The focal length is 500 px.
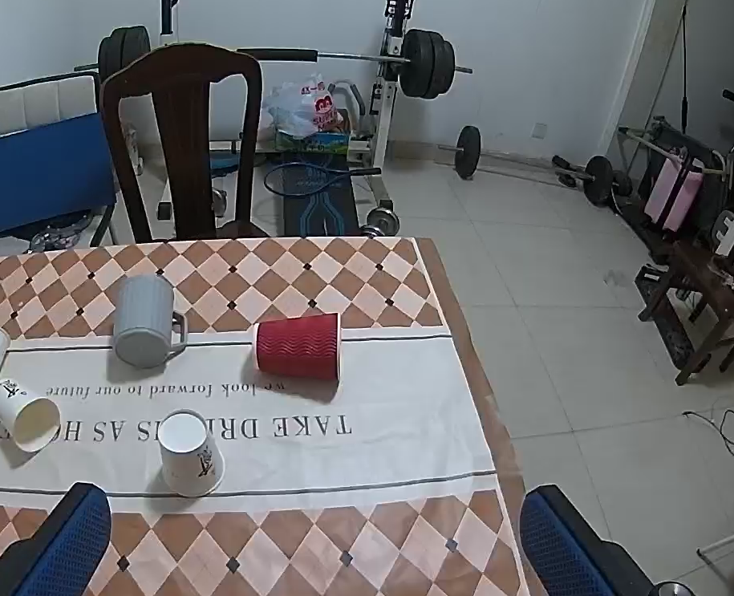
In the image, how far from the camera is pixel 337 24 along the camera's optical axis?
2102 millimetres

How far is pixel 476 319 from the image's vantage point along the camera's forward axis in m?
1.80

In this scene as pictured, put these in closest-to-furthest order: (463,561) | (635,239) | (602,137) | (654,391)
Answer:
(463,561)
(654,391)
(635,239)
(602,137)

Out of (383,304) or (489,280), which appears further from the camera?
(489,280)

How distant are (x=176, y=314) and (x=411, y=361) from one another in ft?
1.09

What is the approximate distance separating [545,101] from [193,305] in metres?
2.56

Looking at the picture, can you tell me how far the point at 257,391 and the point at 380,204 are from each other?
1709 mm

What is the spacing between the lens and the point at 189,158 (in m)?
1.19

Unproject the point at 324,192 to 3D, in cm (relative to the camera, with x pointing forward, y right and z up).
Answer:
(197.4, -16.7, 43.0)

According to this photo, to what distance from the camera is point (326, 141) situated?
2.09 m

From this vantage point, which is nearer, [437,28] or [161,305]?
[161,305]

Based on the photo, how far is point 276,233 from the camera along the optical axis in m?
1.84

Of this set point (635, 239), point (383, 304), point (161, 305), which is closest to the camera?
point (161, 305)

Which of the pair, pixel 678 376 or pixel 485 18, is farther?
pixel 485 18

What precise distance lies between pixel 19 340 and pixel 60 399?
145 millimetres

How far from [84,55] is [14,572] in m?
2.53

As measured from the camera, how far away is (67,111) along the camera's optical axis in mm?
1198

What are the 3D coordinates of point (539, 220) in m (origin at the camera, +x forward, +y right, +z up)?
(2.442, 0.901, 0.415)

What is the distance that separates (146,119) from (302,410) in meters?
2.18

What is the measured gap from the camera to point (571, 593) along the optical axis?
8.3 centimetres

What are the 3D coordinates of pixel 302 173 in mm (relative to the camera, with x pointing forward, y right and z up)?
(2030, -263, 529)

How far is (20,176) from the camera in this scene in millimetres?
1152

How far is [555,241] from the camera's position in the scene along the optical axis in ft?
7.60
